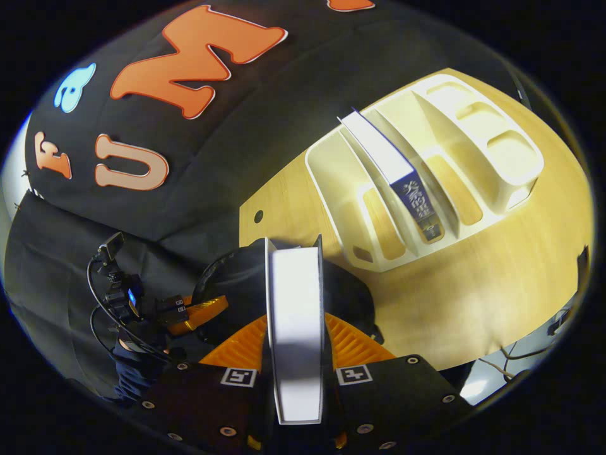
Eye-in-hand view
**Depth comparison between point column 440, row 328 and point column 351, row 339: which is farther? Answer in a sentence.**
Between point column 440, row 328 and point column 351, row 339, the one lying at greater depth is point column 440, row 328.

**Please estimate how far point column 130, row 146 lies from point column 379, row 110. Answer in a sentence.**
Measured point to point, point column 130, row 146 and point column 379, row 110 are 0.645 meters apart.

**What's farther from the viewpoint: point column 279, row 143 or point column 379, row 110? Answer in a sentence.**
When point column 279, row 143 and point column 379, row 110 are compared by camera distance, the farther is point column 279, row 143.

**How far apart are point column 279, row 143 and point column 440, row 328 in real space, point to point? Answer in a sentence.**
The direct distance between point column 279, row 143 and point column 440, row 328 works out to 0.694 meters.

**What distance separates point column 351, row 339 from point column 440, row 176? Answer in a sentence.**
The straight-line distance between point column 351, row 339 and point column 440, row 176 is 0.394 meters.

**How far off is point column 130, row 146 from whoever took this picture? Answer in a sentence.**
Point column 130, row 146 sits 0.391 meters from the camera.

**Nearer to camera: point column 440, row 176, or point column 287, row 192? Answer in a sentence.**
In the comparison between point column 440, row 176 and point column 287, row 192, the closer to the camera is point column 440, row 176.

